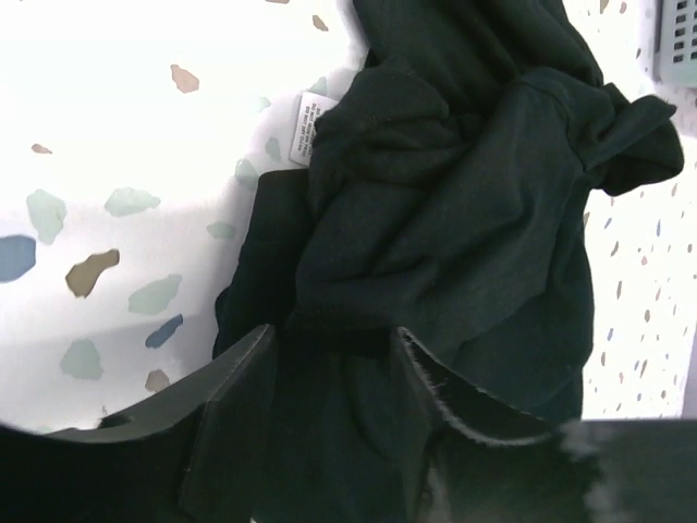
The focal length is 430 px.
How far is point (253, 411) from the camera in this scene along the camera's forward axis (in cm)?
11.2

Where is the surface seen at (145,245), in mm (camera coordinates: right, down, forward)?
(-76, -7, 152)

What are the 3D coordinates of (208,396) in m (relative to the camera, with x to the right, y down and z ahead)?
(-0.030, 0.026, 0.085)

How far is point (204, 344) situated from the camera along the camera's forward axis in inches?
6.73

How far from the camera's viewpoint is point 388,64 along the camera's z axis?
0.623 ft

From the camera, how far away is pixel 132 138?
145mm

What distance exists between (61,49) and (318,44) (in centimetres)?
9.6

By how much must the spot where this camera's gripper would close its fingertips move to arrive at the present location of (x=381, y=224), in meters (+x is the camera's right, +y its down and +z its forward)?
(0.018, -0.039, 0.011)

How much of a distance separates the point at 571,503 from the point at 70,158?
15.8cm

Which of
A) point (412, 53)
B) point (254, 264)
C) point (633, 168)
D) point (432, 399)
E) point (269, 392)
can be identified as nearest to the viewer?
point (432, 399)

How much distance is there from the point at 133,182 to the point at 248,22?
76 millimetres

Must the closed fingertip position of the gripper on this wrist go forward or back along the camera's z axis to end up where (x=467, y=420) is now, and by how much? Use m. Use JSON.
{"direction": "back", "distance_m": 0.077}

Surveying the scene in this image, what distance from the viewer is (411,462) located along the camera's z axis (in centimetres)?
10.1

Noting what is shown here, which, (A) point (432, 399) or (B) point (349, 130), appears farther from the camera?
(B) point (349, 130)

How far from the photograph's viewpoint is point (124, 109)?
0.467 feet

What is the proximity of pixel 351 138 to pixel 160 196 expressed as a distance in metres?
0.072

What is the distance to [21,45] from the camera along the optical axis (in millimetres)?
124

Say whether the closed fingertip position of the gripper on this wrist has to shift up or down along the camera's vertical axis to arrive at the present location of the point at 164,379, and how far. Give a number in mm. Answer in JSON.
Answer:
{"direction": "down", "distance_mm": 20}

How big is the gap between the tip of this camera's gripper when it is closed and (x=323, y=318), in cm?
0.7

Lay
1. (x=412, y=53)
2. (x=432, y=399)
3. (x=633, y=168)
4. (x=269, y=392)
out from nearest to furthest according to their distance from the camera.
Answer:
(x=432, y=399), (x=269, y=392), (x=412, y=53), (x=633, y=168)

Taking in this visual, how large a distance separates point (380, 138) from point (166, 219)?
8.5cm

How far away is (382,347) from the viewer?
0.151m

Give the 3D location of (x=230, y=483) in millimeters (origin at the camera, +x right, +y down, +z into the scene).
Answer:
(-27, 48, 92)

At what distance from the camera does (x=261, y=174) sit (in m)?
0.175

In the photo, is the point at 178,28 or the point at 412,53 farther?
the point at 412,53

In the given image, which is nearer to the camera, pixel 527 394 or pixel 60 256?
pixel 60 256

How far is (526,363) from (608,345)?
26.1 centimetres
